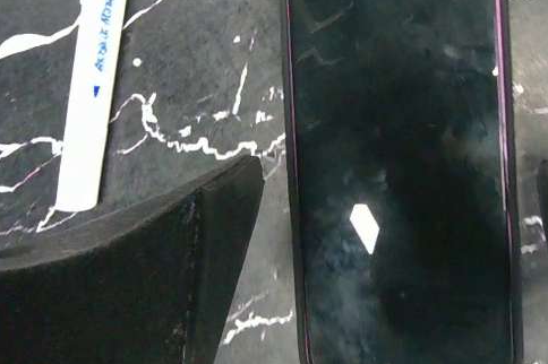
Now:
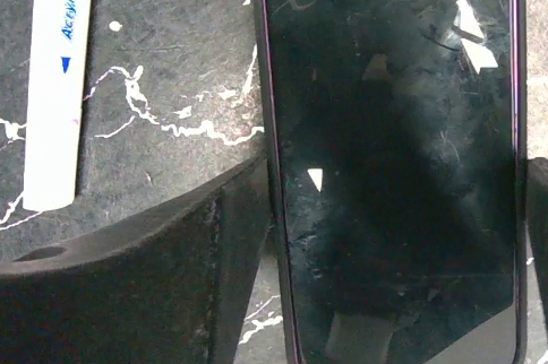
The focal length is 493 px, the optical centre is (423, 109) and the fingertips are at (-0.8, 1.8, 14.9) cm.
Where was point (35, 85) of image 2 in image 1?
[72, 110]
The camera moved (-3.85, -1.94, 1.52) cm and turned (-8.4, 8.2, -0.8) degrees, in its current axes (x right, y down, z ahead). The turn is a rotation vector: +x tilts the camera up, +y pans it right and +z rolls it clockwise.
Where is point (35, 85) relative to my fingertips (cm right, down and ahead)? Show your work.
In image 1: (72, 110)
Lens distortion: small
Corrected for the turn = (72, 110) rotated by (8.4, -8.2, 0.8) degrees = (-52, 26)
Shift in x = -52 - 35 = -87 px
Pixels from centre = -52 - 423 = -475 px
Depth = (focal length * move right - pixels from centre * move ahead) / shift = (493 * (-3.85) - (-475) * 1.52) / (-87) = (-1898.05 - (-722)) / (-87) = -1176.05 / (-87) = 13.5 cm
Right of the camera: about -10.8 cm
Down from the camera: about -0.7 cm
From the fingertips = (right, down, depth) - fingertips = (-10.8, -0.7, 13.5) - (-0.8, 1.8, 14.9) = (-10.0, -2.5, -1.4) cm
Between the fingers? no
